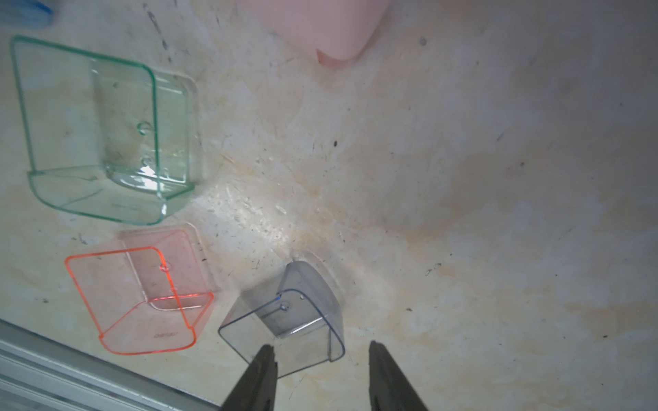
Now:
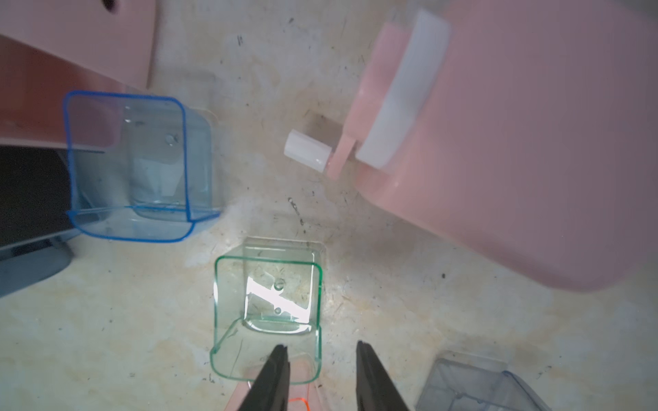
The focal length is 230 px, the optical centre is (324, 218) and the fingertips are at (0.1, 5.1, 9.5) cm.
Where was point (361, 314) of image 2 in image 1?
[244, 181]
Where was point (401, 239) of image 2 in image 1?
[287, 90]
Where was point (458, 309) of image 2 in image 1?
[350, 188]
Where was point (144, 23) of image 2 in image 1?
out of view
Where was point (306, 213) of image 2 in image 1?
[169, 33]
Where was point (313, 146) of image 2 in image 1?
out of view
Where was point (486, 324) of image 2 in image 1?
[379, 209]
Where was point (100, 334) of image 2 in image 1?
out of view
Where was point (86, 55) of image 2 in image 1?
out of view
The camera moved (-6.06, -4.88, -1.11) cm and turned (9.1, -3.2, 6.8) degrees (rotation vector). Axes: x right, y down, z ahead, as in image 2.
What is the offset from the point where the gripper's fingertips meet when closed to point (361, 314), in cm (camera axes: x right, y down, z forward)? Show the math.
In image 1: (244, 181)
Lens distortion: small
With the camera's turn undone = (244, 181) rotated by (-9.1, 3.2, -6.8) degrees = (257, 227)
Parallax in x = 257 − 361 = -104 px
Pixels from centre = 257 − 324 = -67 px
Depth = (focal length × move right − pixels from centre × move ahead) / parallax = (230 × (-6.06) − (-67) × (-1.11)) / (-104) = (-1393.8 − 74.37) / (-104) = -1468.17 / (-104) = 14.1 cm
Right of the camera ≈ 2.3 cm
Down from the camera ≈ 5.4 cm
From the fingertips = (right, down, depth) − fingertips = (2.3, 5.4, 14.1) − (0.1, 5.1, 9.5) = (2.2, 0.3, 4.6) cm
Between the fingers? no
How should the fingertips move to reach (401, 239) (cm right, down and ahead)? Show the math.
In image 1: (287, 90)
Lens distortion: small
With the camera's turn undone = (287, 90) rotated by (-9.1, 3.2, -6.8) degrees = (290, 139)
Parallax in x = 290 − 401 = -111 px
Pixels from centre = 290 − 324 = -34 px
Depth = (focal length × move right − pixels from centre × move ahead) / parallax = (230 × (-6.06) − (-34) × (-1.11)) / (-111) = (-1393.8 − 37.74) / (-111) = -1431.54 / (-111) = 12.9 cm
Right of the camera = (x − centre x) × depth / focal length = (401 − 324) × 12.9 / 230 = 4.3 cm
Down from the camera = (y − centre y) × depth / focal length = (239 − 218) × 12.9 / 230 = 1.2 cm
From the fingertips = (right, down, depth) − fingertips = (4.3, 1.2, 12.9) − (0.1, 5.1, 9.5) = (4.2, -3.9, 3.4) cm
Between the fingers? no
